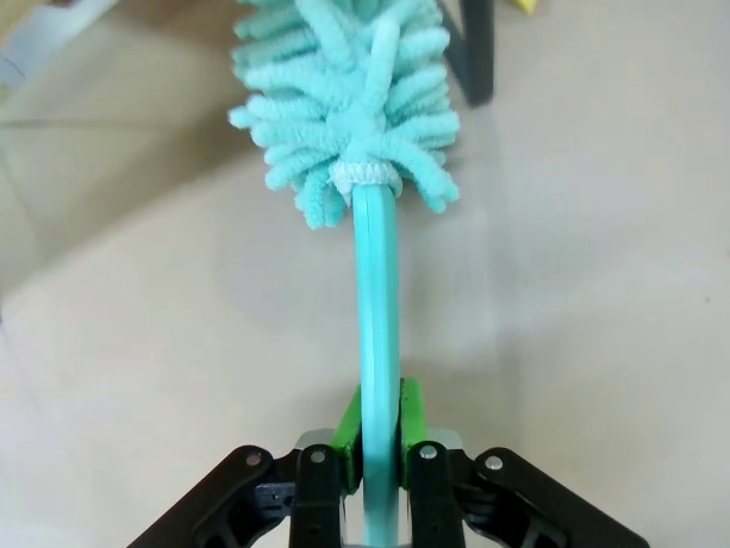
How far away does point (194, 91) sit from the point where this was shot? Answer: Approximately 230 mm
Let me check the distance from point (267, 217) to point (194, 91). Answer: Approximately 96 mm
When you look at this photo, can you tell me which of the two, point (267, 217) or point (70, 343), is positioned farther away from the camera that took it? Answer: Point (70, 343)
